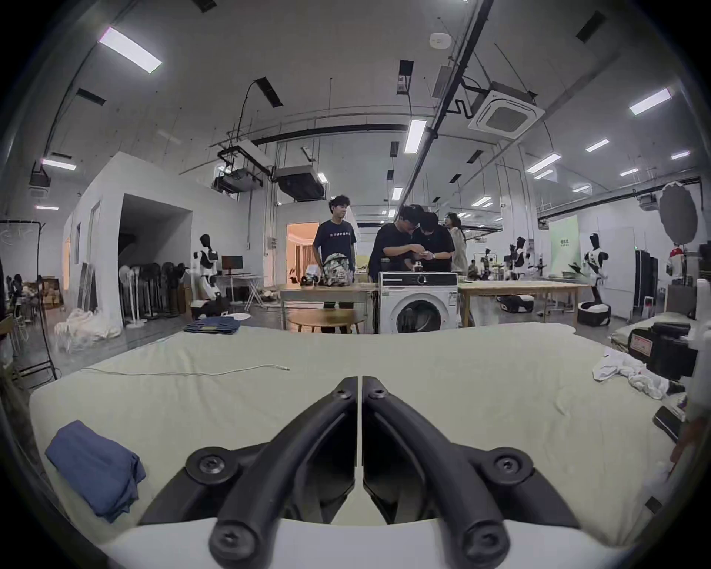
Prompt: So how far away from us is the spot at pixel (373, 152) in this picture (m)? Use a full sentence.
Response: The distance between the lens and the spot at pixel (373, 152) is 6.77 m.

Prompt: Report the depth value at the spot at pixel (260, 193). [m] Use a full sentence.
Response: Judging by eye, the spot at pixel (260, 193) is 5.68 m from the camera.

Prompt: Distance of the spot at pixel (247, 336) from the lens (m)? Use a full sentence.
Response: Seen from the camera, the spot at pixel (247, 336) lies at a depth of 0.87 m.

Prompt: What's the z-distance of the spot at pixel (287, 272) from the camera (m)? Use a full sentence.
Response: Measured from the camera, the spot at pixel (287, 272) is 6.60 m away.

